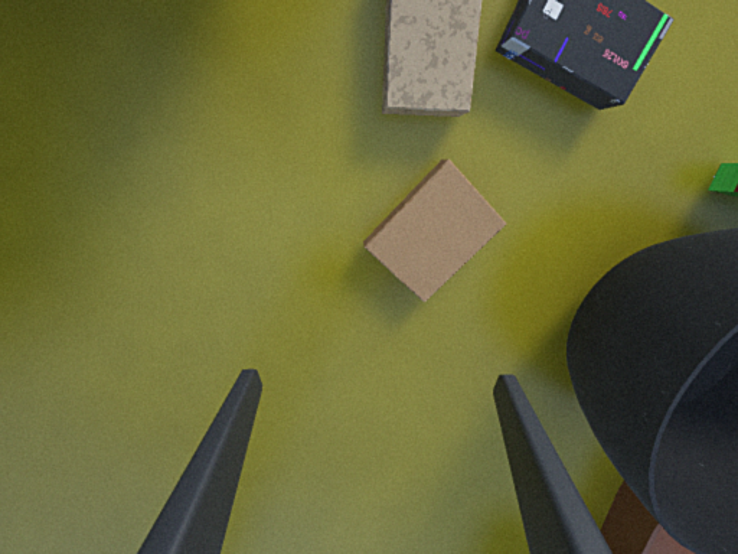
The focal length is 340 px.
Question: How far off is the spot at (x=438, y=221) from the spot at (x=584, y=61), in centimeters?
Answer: 10 centimetres.

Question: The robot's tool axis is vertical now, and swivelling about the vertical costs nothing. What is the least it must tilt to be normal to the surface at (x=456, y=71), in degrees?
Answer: 0°.

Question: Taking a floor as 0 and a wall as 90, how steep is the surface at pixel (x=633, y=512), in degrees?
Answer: 90°.

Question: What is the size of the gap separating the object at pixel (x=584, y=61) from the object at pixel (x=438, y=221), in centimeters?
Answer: 6 centimetres.

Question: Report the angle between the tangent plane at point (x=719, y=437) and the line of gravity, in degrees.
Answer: 18°.

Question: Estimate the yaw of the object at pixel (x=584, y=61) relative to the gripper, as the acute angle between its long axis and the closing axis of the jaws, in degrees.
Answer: 23°.

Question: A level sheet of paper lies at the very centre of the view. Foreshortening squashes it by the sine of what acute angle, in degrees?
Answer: 72°.

